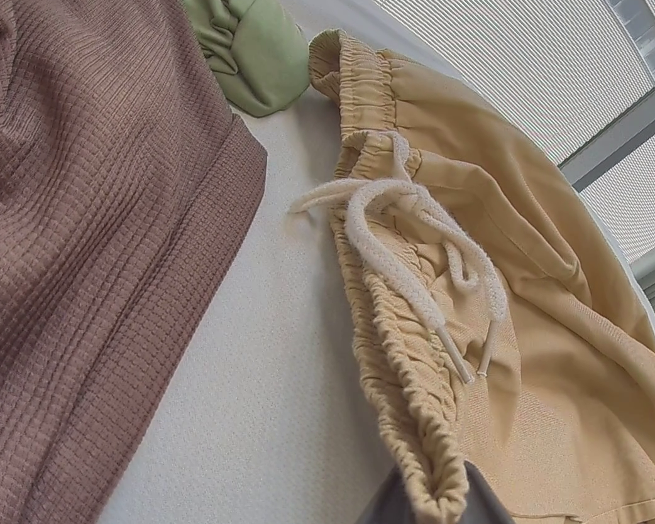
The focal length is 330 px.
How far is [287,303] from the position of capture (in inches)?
4.68

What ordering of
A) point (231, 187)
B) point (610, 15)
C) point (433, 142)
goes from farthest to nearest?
point (610, 15)
point (433, 142)
point (231, 187)

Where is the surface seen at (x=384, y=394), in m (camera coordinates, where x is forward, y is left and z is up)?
(0.077, -0.013, -0.033)

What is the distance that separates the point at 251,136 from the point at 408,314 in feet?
0.375

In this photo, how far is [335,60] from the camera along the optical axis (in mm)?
209

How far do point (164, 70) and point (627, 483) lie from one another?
34.2 centimetres

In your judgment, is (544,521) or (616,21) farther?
(616,21)

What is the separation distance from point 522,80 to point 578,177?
1.584 ft

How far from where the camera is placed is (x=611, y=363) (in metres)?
0.156

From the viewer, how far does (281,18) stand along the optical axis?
172mm

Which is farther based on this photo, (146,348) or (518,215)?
(518,215)

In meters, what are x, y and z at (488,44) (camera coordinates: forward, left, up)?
(0.925, -0.503, 0.779)

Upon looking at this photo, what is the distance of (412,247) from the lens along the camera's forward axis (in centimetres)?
12.1

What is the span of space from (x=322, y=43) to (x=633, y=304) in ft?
0.994

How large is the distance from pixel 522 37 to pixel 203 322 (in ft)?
4.274

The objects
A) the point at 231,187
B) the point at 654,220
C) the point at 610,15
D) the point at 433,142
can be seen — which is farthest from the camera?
the point at 654,220

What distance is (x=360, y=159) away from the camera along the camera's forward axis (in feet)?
0.464

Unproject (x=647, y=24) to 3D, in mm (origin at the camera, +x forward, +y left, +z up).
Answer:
(656, -1061, 942)

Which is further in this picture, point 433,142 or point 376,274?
point 433,142

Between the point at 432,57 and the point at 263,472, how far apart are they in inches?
33.94

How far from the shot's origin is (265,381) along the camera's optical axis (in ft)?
0.321

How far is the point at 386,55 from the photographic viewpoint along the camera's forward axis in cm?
18.5

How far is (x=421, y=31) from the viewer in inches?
37.42
